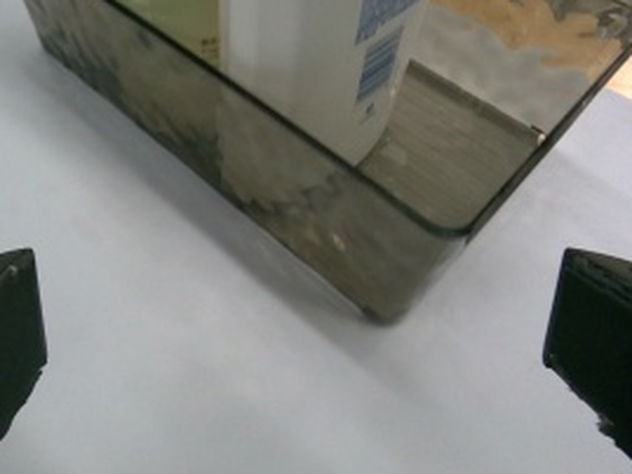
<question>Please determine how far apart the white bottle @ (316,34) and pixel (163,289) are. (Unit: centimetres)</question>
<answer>12 centimetres.</answer>
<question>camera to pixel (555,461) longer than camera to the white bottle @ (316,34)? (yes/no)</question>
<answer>Yes.</answer>
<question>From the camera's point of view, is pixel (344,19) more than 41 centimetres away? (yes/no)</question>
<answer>No.</answer>
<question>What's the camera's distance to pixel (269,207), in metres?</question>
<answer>0.22 metres.</answer>
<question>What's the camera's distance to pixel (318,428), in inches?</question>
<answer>8 inches.</answer>
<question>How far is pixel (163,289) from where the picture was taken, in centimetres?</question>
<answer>21 centimetres.</answer>
